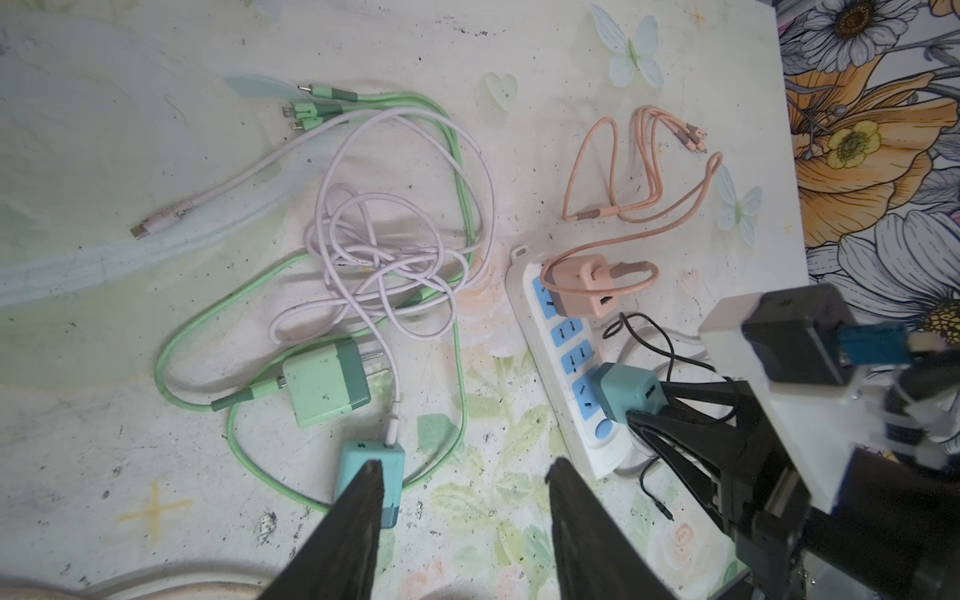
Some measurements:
Q1. Looking at the gripper, is the teal charger @ <358, 451> off to its left or its right?
Options: left | right
A1. left

Q2. sideways move needed to align with the teal plug @ <625, 386>?
Options: left by 120 millimeters | right by 120 millimeters
A2. right by 120 millimeters

Q3. Along the direction of approach, how far does the teal plug @ <625, 386> lie ahead of the tips?
Options: 131 millimeters | 292 millimeters | 195 millimeters
A3. 131 millimeters

Q4. What's the camera's distance to the teal charger @ <358, 451>?
Options: 477 millimeters | 46 millimeters | 218 millimeters | 100 millimeters
A4. 218 millimeters

